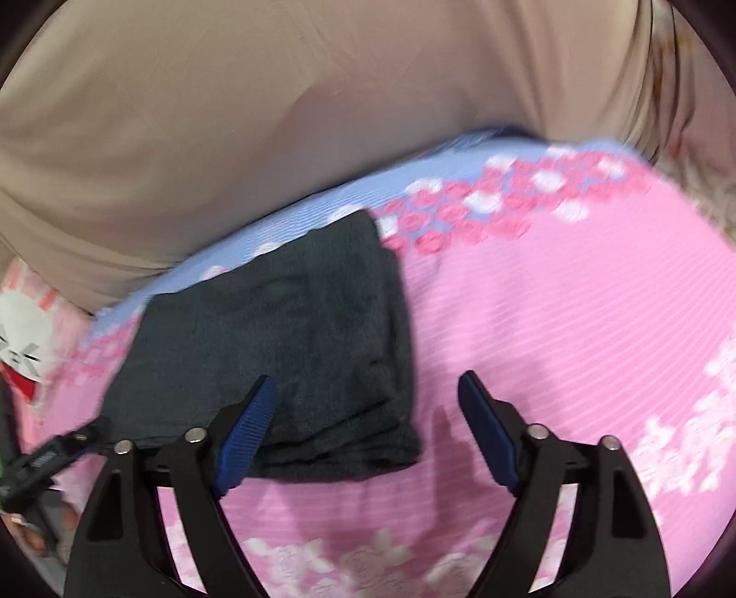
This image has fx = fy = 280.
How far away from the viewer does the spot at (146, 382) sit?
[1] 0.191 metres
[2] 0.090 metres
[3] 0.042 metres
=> 1
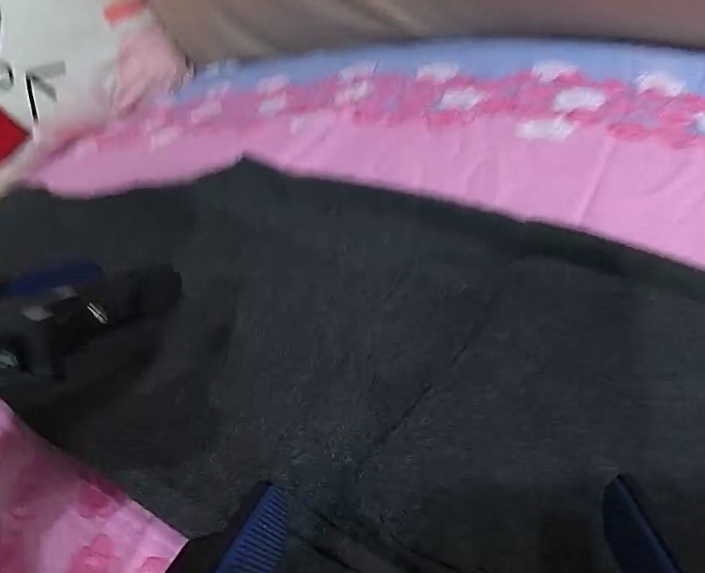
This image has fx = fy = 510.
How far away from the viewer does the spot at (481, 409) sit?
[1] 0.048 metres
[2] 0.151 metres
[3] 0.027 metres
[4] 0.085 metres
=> 2
